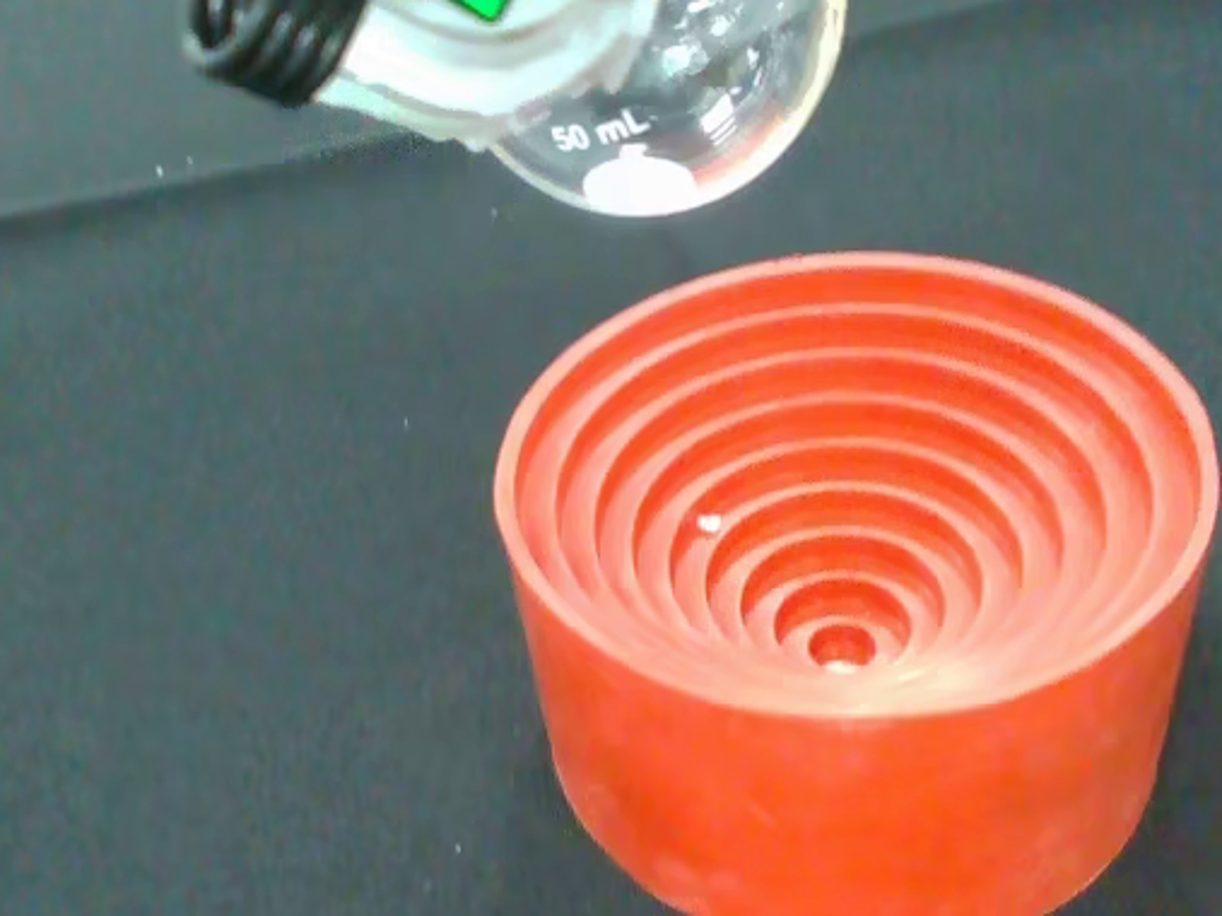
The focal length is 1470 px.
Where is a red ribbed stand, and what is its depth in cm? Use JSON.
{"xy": [859, 521], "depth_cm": 23.0}
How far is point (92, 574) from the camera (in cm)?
27.7
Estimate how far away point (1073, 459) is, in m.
0.21
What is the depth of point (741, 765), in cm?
17.7
